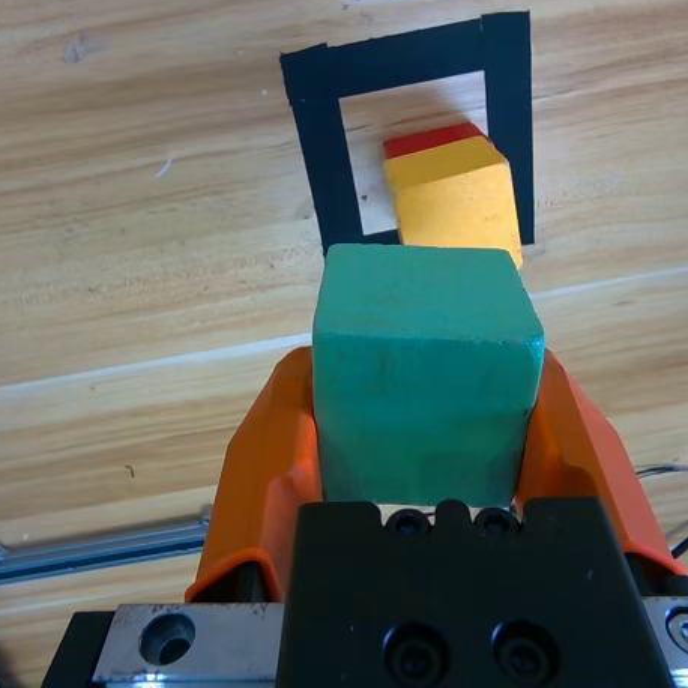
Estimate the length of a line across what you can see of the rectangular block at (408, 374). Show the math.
Actual size ≈ 4.1 cm
Endpoints: (314, 371), (538, 380)
Size in pixels = √((538 − 314)² + (380 − 371)²) = 224 px
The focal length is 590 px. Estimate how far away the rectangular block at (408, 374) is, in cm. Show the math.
Depth = focal length × actual size / size in pixels = 590 × 4.1 / 224 = 10.8 cm
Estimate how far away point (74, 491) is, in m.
0.35
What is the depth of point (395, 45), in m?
0.24
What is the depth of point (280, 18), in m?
0.23
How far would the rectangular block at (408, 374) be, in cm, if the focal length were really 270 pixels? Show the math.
Depth = focal length × actual size / size in pixels = 270 × 4.1 / 224 = 4.9 cm
